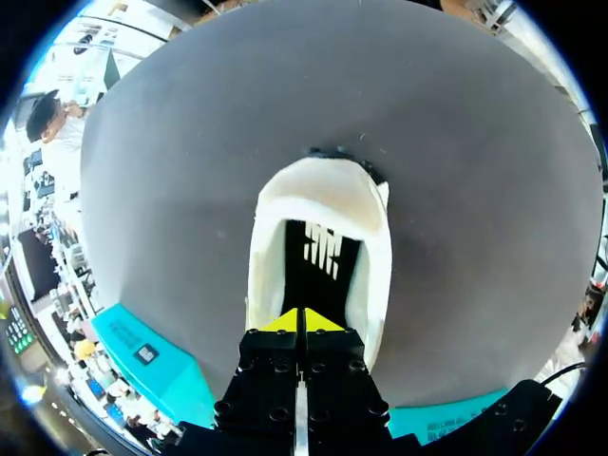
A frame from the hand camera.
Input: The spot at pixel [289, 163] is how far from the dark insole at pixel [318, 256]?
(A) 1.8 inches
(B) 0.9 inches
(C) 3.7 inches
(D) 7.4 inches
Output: C
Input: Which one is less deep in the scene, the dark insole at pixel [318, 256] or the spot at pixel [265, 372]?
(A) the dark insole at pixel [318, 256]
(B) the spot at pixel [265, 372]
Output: B
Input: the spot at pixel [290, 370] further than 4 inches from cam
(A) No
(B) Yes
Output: A
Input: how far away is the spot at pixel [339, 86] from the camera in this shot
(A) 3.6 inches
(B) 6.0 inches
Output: B
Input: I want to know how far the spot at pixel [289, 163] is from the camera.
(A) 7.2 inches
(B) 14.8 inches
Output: A
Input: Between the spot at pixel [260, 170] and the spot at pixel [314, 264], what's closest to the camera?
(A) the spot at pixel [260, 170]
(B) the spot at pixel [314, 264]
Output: B
